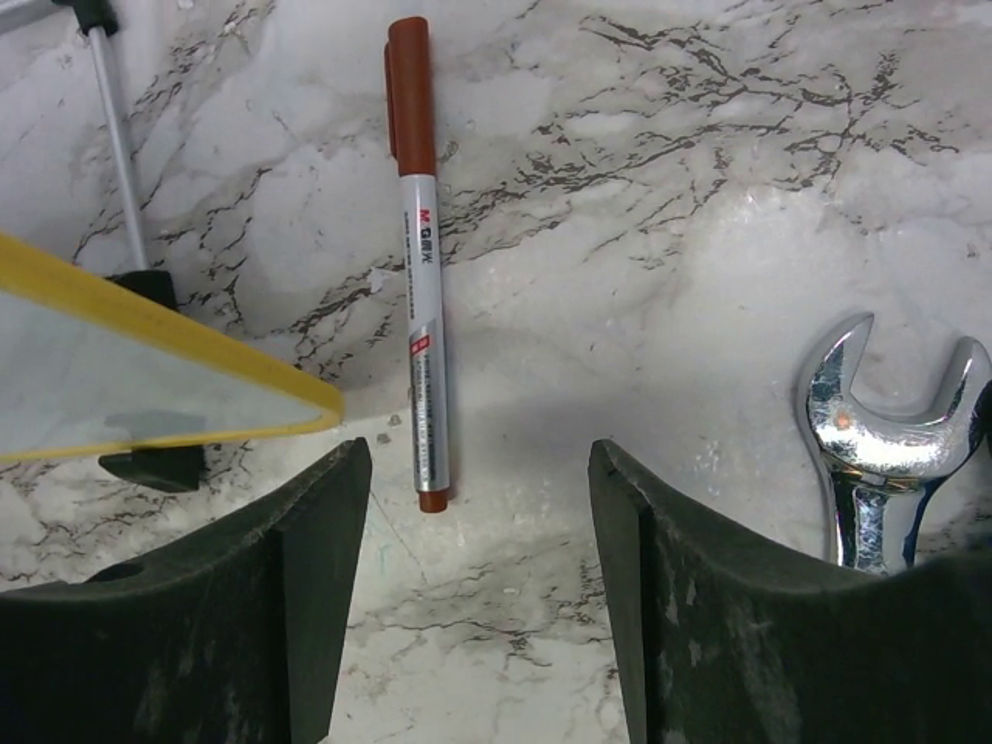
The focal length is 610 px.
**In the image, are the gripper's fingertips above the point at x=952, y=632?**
yes

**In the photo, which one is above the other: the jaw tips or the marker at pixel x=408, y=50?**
the marker at pixel x=408, y=50

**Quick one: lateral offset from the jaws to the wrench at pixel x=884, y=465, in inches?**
4 in to the right

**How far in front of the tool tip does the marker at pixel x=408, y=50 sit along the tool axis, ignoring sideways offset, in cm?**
10 cm

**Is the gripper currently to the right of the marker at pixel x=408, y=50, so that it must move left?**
yes

